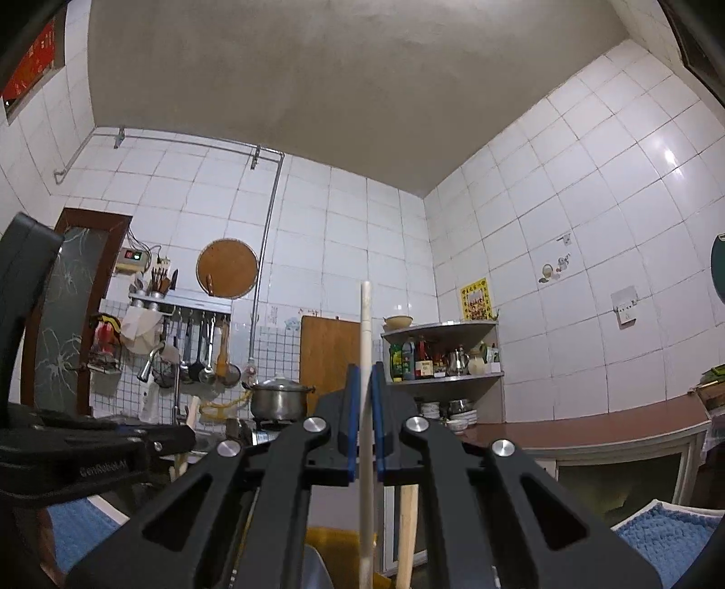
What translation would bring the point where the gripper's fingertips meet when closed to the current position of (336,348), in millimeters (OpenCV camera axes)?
(-161, 262, 1490)

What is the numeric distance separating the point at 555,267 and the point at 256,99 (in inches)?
83.99

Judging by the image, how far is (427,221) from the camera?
2441 millimetres

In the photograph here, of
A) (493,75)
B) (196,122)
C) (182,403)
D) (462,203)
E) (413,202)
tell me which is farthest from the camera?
(413,202)

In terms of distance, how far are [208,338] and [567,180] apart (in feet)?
7.15

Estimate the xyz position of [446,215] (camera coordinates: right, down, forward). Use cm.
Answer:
(69.8, -69.4, 222.6)

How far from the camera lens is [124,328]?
0.94 meters

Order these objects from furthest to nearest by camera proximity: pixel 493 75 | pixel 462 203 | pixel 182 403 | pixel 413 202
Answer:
pixel 413 202, pixel 462 203, pixel 493 75, pixel 182 403

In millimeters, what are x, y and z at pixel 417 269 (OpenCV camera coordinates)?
(425, -226, 2189)

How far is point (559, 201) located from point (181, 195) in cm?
233.5

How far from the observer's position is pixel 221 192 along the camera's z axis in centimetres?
157.7

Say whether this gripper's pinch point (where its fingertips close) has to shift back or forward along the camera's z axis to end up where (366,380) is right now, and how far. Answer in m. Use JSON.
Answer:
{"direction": "back", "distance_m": 0.019}

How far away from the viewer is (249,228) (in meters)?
1.60

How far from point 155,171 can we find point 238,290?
3.607ft

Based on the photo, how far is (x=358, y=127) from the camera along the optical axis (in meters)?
1.74

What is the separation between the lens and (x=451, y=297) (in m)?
2.04

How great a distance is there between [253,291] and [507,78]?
2.13 m

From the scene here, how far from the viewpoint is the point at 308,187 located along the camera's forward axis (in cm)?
192.9

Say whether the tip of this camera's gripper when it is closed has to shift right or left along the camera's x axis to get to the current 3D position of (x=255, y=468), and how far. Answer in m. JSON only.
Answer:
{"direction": "left", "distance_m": 0.031}

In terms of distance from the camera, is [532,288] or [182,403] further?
[532,288]

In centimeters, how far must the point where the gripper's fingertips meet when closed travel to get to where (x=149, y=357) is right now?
118.1

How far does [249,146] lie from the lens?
5.811 ft

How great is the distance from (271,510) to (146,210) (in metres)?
1.91

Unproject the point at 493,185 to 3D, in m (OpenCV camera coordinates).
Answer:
(0.952, -0.825, 1.768)

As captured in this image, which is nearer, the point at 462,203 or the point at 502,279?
the point at 502,279

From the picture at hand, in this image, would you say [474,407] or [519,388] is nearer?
[519,388]

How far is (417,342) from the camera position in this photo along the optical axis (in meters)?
1.68
